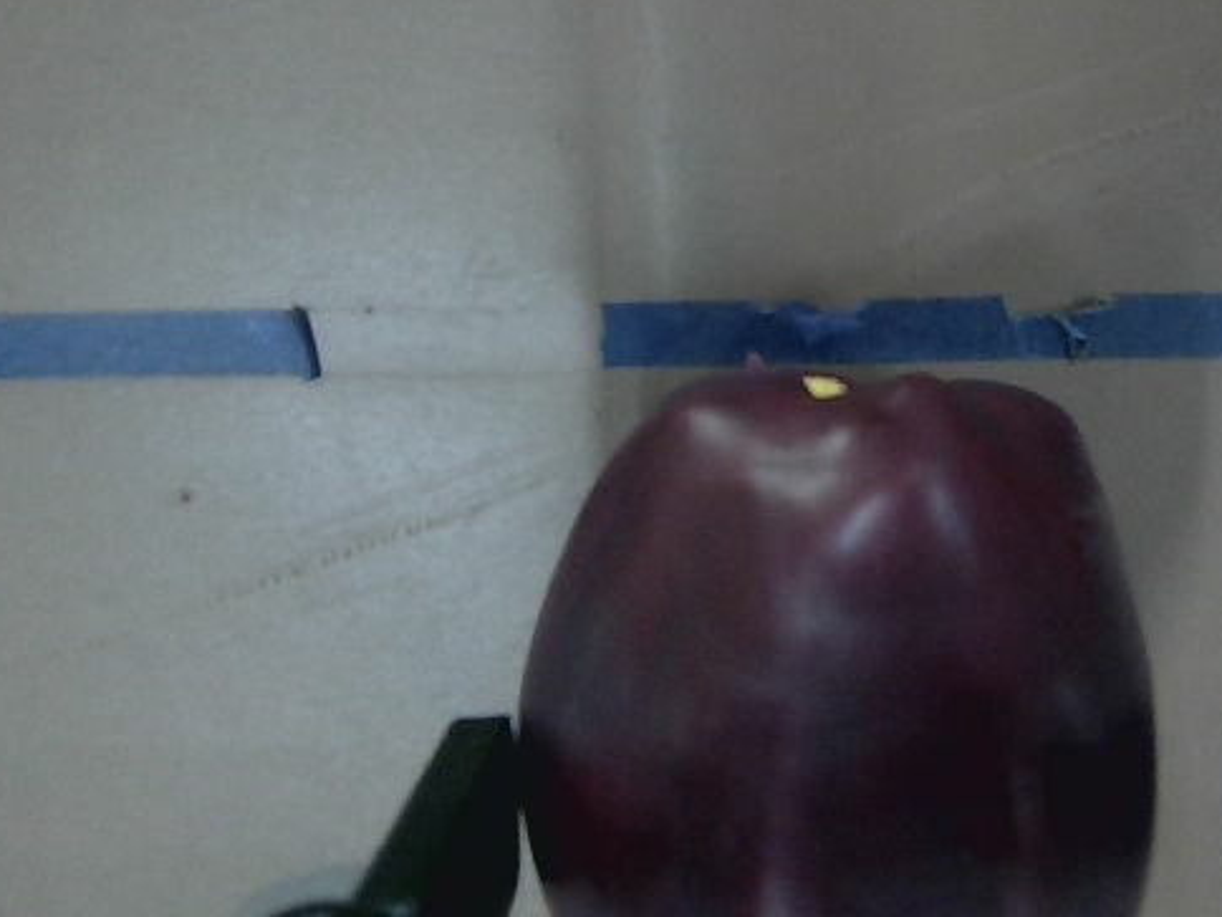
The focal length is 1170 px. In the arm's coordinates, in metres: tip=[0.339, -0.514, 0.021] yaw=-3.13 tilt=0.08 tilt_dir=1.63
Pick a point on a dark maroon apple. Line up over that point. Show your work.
Dark maroon apple: at (839, 683)
Going straight down, the gripper lands at: (866, 733)
Error right in the image ≈ -0.004 m
Error up in the image ≈ 0.017 m
Image right, in the arm's axes = (cos(yaw), sin(yaw)) = (cos(-3.13), sin(-3.13)) = (-1.000, -0.012)
Image up, in the arm's axes = (-sin(yaw), cos(yaw)) = (0.012, -1.000)
Move = error right × image right + error up × image up = -0.004 × (-1.000, -0.012) + 0.017 × (0.012, -1.000) = (0.004, -0.017) m
New position = tip + move = (0.339, -0.514) + (0.004, -0.017) = (0.343, -0.531) m
Length of the move = √(0.004² + (-0.017)²) = 0.017 m
Lined up before the move (within 0.02 m)? 0.017 < 0.02, so yes
